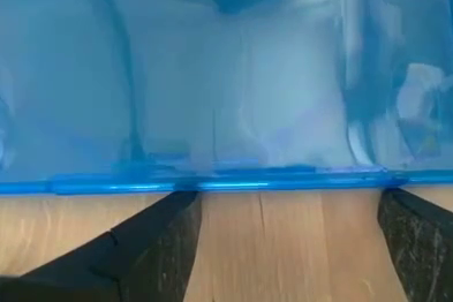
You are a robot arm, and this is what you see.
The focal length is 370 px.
**Question:** to point at the case how must the gripper move in left right and up down
**Answer:** left 52mm, up 40mm

**Question:** How far ahead of the fingertips, in the direction they point, is the case?
**Answer:** 15mm

